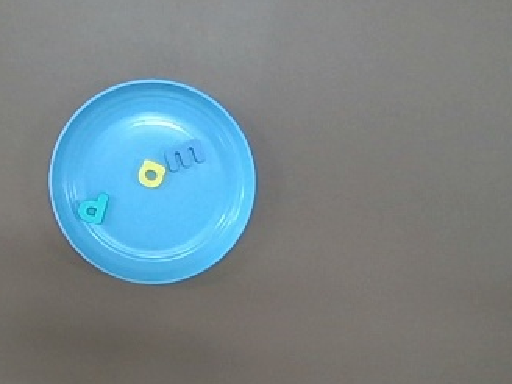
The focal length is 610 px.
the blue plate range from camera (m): 0.602
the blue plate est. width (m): 0.199
